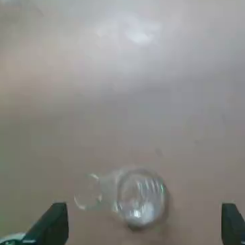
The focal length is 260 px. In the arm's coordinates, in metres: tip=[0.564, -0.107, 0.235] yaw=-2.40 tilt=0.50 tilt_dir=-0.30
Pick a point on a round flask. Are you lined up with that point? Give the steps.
Round flask: pixel (140, 198)
Going straight down, the gripper lands at: (200, 201)
Error right in the picture ~ -0.090 m
Error up in the picture ~ 0.005 m
Picture right, in the arm's axes = (cos(yaw), sin(yaw)) = (cos(-2.40), sin(-2.40)) = (-0.737, -0.675)
Picture up, in the arm's axes = (-sin(yaw), cos(yaw)) = (0.675, -0.737)
Move = error right * picture right + error up * picture up = -0.090 * (-0.737, -0.675) + 0.005 * (0.675, -0.737) = (0.070, 0.057) m
Goal = tip + move = (0.564, -0.107) + (0.070, 0.057) = (0.634, -0.050) m
Distance to move = sqrt(0.070**2 + 0.057**2) = 0.090 m
Lined up (within 0.02 m)? 0.090 >= 0.02, so no
